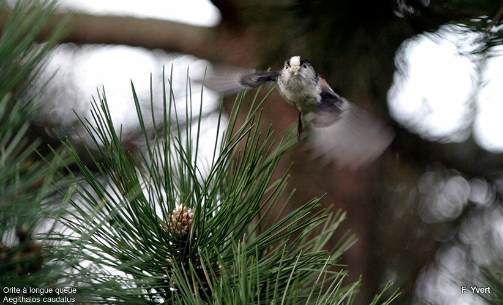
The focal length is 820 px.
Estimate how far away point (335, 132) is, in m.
0.763
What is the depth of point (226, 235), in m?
0.648
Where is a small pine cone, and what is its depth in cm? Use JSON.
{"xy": [181, 221], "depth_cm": 63.5}
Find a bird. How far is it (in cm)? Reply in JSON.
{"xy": [326, 107], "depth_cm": 76.8}
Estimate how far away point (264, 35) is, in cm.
94.9
